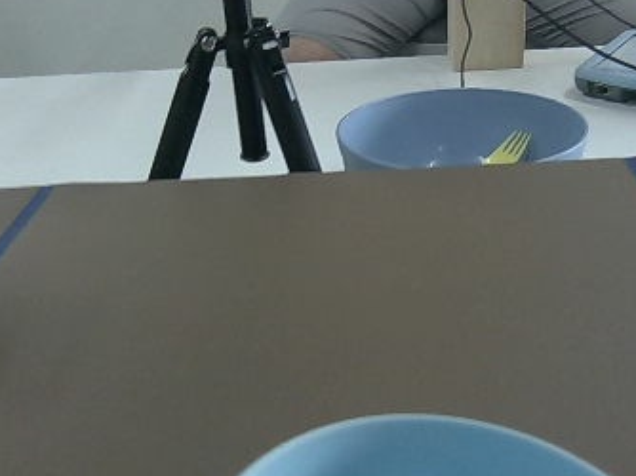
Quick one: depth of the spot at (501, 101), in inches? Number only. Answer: 29.9
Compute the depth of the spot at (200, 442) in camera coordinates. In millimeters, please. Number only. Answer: 360
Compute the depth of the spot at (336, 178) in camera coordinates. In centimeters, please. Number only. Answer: 59.7
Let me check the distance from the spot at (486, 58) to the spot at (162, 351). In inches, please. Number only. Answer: 32.6
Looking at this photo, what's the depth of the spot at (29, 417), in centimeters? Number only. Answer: 38.5
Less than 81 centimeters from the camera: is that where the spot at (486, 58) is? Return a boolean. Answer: false
